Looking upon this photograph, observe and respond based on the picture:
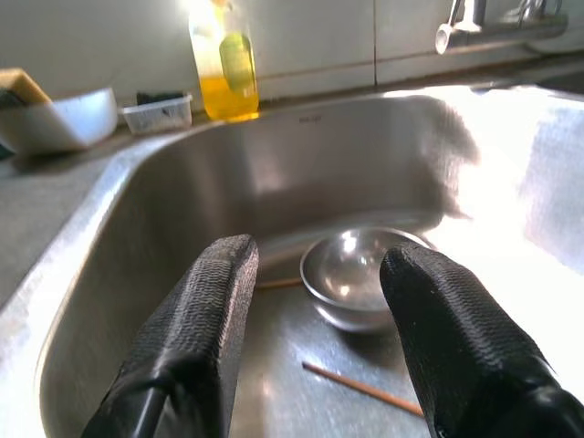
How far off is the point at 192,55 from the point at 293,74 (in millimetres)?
136

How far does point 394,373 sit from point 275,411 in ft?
0.380

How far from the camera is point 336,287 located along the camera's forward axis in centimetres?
42.2

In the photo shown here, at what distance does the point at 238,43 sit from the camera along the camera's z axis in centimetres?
42.3

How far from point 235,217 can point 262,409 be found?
0.766 feet

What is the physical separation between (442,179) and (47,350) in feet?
1.594

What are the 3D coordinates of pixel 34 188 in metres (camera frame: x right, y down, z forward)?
(-0.222, -0.026, 0.317)

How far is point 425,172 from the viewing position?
519 millimetres

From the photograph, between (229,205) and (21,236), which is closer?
(21,236)

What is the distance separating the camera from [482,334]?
2.39 inches

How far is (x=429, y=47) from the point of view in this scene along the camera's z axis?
1.781ft

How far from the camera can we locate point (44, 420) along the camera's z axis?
0.120 meters

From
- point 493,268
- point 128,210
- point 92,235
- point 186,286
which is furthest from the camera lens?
point 493,268

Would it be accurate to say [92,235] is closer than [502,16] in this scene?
Yes

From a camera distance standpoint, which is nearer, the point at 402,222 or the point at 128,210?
the point at 128,210

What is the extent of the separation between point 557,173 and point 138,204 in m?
0.414

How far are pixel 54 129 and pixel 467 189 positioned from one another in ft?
1.613

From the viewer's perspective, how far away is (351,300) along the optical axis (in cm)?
41.2

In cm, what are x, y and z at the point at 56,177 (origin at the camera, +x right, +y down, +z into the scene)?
(-21.5, -3.7, 33.5)

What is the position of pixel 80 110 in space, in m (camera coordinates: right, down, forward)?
(-0.220, -0.111, 0.383)

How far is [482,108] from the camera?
0.442 meters

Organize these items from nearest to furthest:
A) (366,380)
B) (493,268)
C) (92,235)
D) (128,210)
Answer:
(92,235) → (128,210) → (366,380) → (493,268)

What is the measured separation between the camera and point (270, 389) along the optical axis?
0.350 metres
